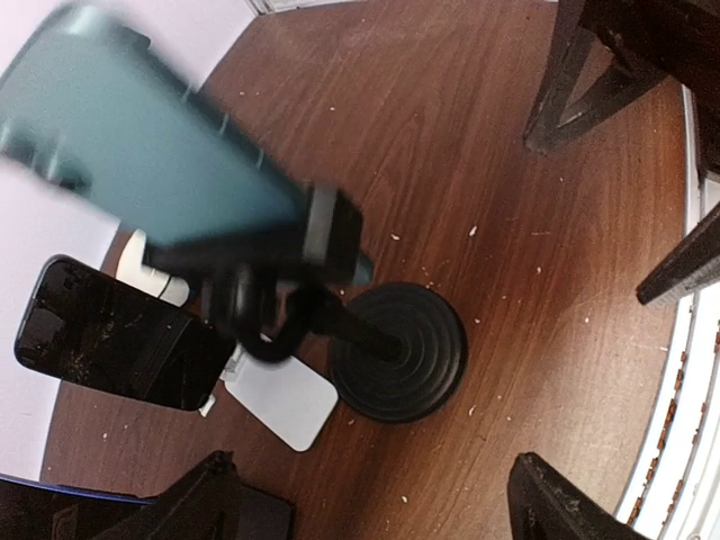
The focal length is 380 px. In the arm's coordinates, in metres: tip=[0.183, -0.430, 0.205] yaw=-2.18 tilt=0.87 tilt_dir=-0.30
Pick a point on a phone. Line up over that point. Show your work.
Phone: at (93, 332)
Going straight down, the gripper lands at: (461, 443)
Error right in the image ≈ -0.175 m
Error up in the image ≈ 0.053 m
Image right, in the arm's axes = (cos(yaw), sin(yaw)) = (cos(-2.18), sin(-2.18)) = (-0.572, -0.820)
Image up, in the arm's axes = (-sin(yaw), cos(yaw)) = (0.820, -0.572)
Move = error right × image right + error up × image up = -0.175 × (-0.572, -0.820) + 0.053 × (0.820, -0.572) = (0.144, 0.113) m
Target = tip + move = (0.183, -0.430) + (0.144, 0.113) = (0.327, -0.317) m
Length of the move = √(0.144² + 0.113²) = 0.183 m
Already lined up (within 0.02 m)? 0.183 ≥ 0.02, so no
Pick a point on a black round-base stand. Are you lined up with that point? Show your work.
Black round-base stand: at (403, 388)
Going straight down, the gripper lands at: (461, 443)
Error right in the image ≈ -0.040 m
Error up in the image ≈ 0.044 m
Image right, in the arm's axes = (cos(yaw), sin(yaw)) = (cos(-2.18), sin(-2.18)) = (-0.572, -0.820)
Image up, in the arm's axes = (-sin(yaw), cos(yaw)) = (0.820, -0.572)
Move = error right × image right + error up × image up = -0.040 × (-0.572, -0.820) + 0.044 × (0.820, -0.572) = (0.059, 0.008) m
Target = tip + move = (0.183, -0.430) + (0.059, 0.008) = (0.242, -0.422) m
Length of the move = √(0.059² + 0.008²) = 0.060 m
Lined up (within 0.02 m)? 0.060 ≥ 0.02, so no
